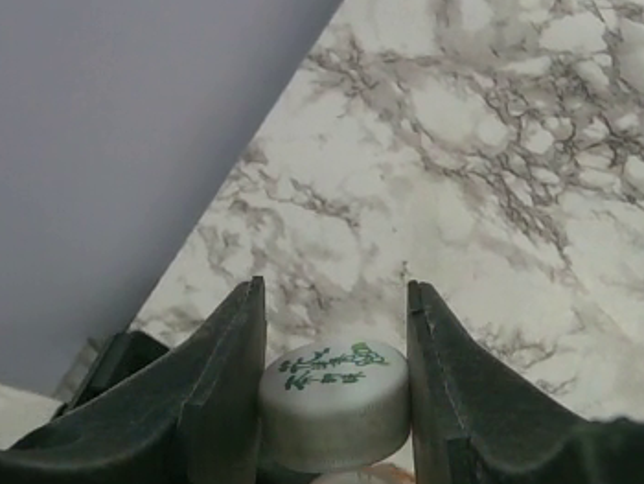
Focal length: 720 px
### Find the distance between pixel 135,210 and the camera.
751 mm

### What's the straight distance from pixel 111,207 over to pixel 135,210?
27 mm

### In terms of depth, which comes first from the camera: pixel 151,444 or pixel 111,207?
pixel 151,444

### Work out how far pixel 521,26 is from the camera's viewpoint.
607 mm

### Tell me how far into the scene pixel 115,65 sits, measured from the camera.
673 mm

